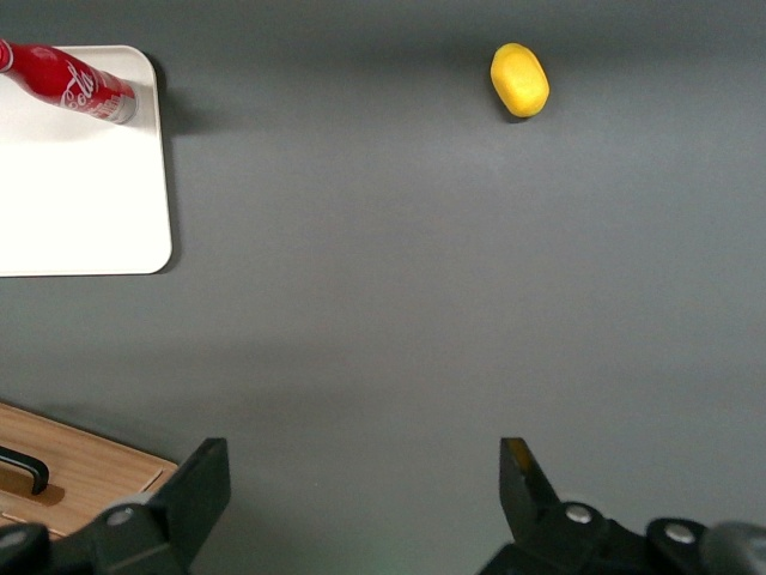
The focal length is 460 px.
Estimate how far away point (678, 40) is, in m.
0.550
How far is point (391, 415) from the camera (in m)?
0.624
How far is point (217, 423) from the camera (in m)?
0.624
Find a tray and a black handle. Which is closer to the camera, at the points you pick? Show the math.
Tray: pixel (84, 191), depth ≈ 57.0 cm
Black handle: pixel (38, 470), depth ≈ 49.2 cm
Depths: 49.2 < 57.0
Closer: black handle
